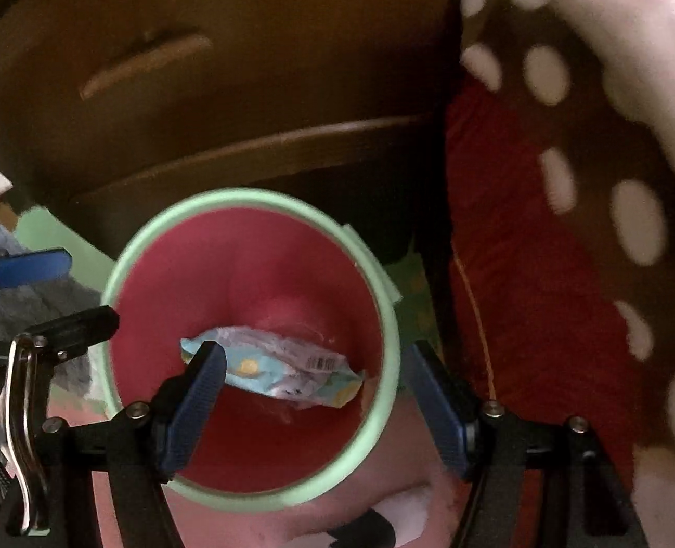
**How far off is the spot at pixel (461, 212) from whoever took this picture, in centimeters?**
25.7 centimetres

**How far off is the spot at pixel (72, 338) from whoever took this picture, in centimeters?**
9.2 centimetres

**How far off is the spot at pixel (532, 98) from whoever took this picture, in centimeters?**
12.9 centimetres

